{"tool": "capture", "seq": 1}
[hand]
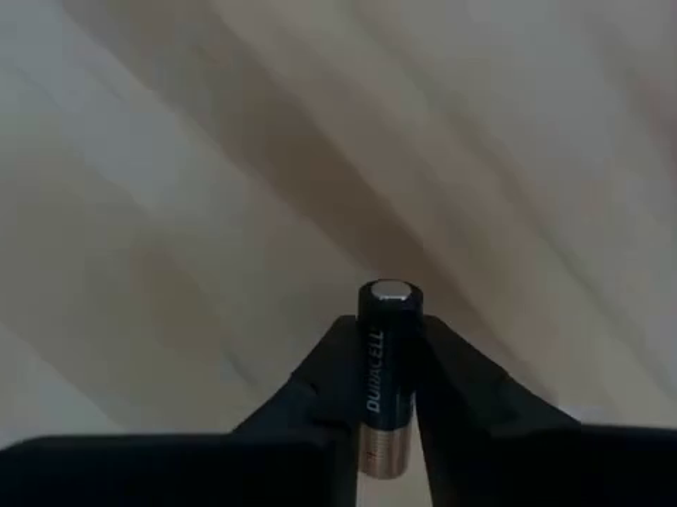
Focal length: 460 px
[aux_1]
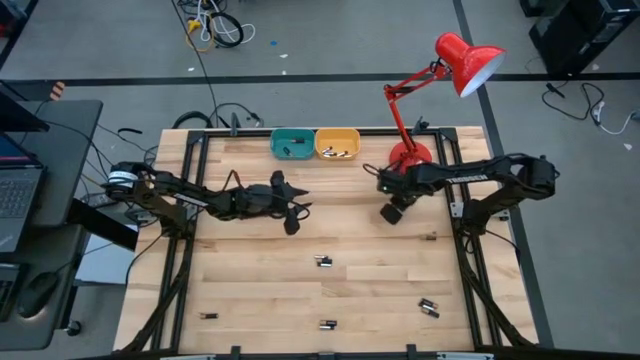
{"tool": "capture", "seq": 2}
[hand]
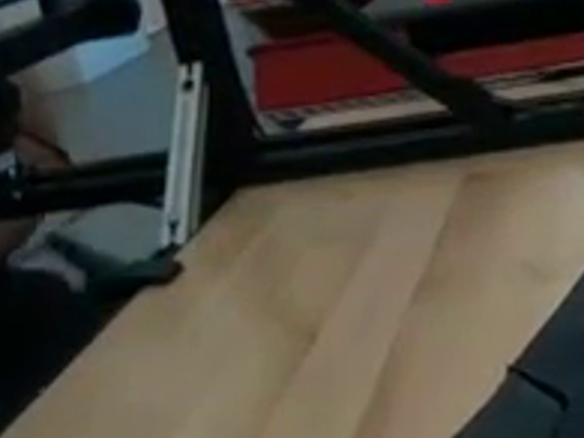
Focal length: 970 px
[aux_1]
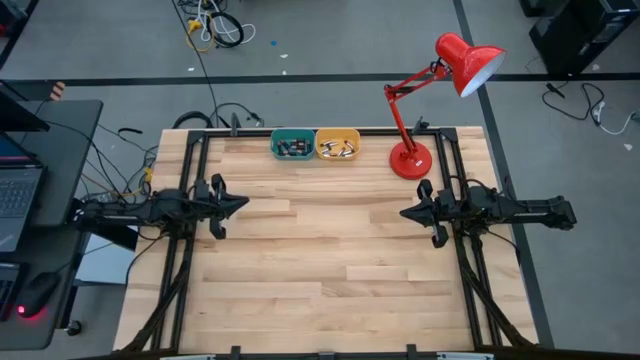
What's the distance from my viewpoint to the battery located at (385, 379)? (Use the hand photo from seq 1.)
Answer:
0.093 m.
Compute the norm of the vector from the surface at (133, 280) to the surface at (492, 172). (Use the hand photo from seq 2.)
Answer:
0.255 m.
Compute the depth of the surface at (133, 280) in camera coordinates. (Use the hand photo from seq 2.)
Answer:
0.682 m.
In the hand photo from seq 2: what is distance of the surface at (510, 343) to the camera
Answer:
0.481 m.
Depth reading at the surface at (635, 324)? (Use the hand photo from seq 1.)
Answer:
0.124 m.
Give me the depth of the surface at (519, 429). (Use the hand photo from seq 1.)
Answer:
0.057 m.
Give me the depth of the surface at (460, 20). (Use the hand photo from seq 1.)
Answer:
0.105 m.
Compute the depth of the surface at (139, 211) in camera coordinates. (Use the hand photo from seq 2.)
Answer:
0.818 m.
